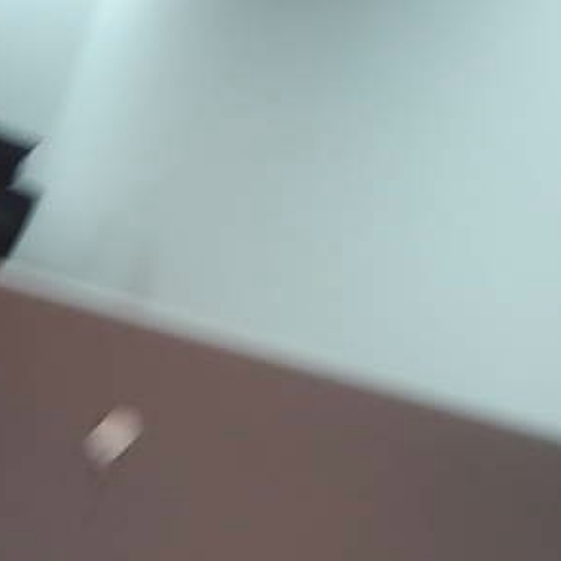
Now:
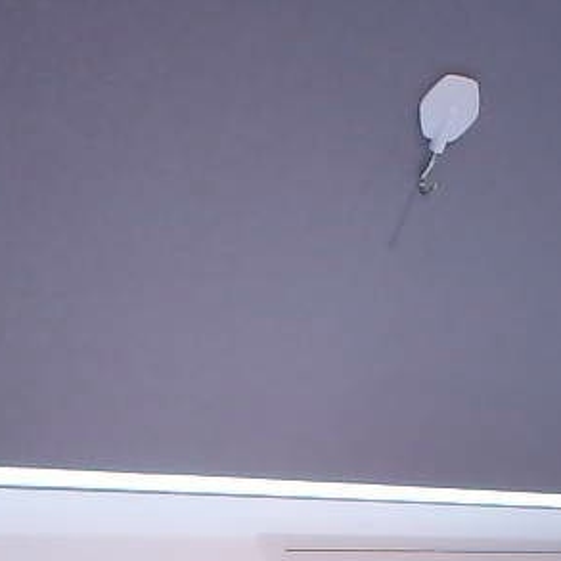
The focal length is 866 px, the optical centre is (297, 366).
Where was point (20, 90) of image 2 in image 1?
out of view
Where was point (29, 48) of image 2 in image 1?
out of view
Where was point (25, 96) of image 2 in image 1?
out of view
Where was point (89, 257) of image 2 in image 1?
out of view
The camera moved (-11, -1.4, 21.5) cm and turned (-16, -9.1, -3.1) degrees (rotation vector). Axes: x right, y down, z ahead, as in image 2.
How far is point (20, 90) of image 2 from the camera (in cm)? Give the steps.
In image 1: out of view, so can't triangulate
Depth by eye ≈ 32.7 cm
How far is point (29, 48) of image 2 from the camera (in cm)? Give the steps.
In image 1: out of view, so can't triangulate
Depth by eye ≈ 31.9 cm
